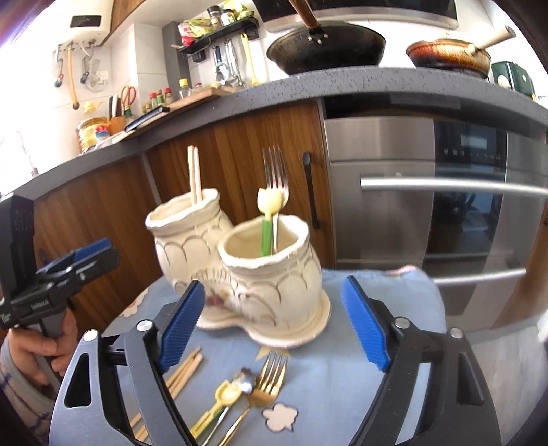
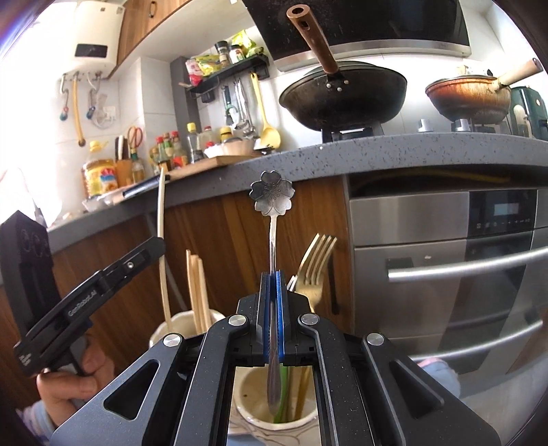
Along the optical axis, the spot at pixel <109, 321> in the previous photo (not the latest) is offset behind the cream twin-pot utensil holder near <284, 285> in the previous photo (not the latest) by 21.4 centimetres.
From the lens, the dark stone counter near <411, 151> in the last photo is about 21.4 centimetres away.
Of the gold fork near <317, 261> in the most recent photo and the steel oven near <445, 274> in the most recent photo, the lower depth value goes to the gold fork.
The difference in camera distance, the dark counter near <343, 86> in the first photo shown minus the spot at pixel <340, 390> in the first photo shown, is 12.0 centimetres.
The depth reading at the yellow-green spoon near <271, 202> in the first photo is 20.5 centimetres.
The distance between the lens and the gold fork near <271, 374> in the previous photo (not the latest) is 17.2 centimetres.
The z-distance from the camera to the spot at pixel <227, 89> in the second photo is 80.9 centimetres.
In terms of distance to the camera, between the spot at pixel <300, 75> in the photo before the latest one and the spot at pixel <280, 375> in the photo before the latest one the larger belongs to the spot at pixel <300, 75> in the photo before the latest one.
